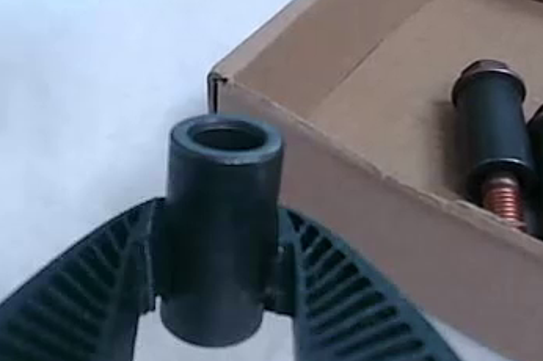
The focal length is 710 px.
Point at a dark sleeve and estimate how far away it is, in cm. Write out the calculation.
Position in the image: (222, 204)
Endpoints: (211, 347), (221, 115)
Size in the image = √((221 − 211)² + (347 − 115)²) = 232 px
True size ≈ 4.1 cm
Distance = focal length × true size / size in the image = 710 × 4.1 / 232 = 12.5 cm
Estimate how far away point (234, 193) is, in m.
0.114
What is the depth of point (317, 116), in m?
0.242
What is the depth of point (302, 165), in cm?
18.5
